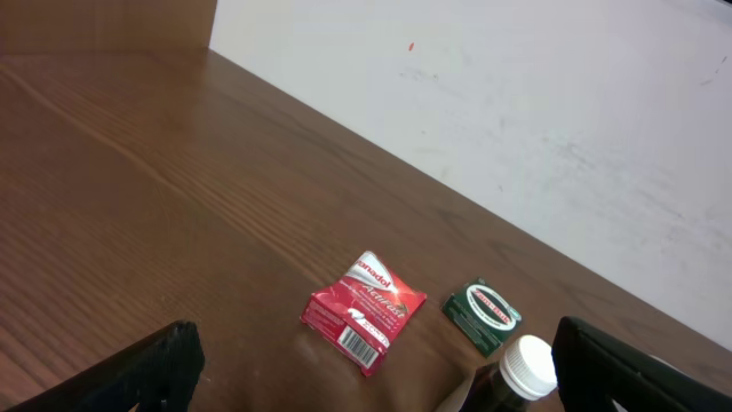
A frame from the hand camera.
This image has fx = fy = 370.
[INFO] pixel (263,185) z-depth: 425 mm
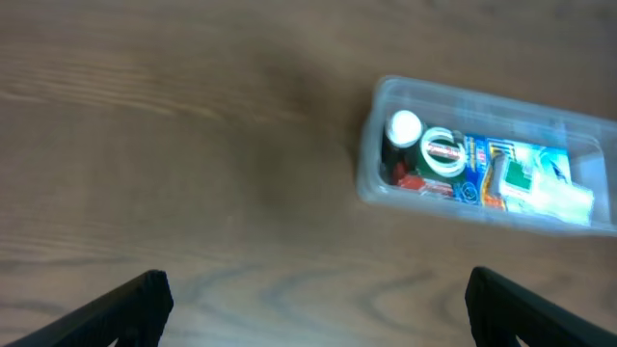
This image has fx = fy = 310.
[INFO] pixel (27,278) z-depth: 337 mm
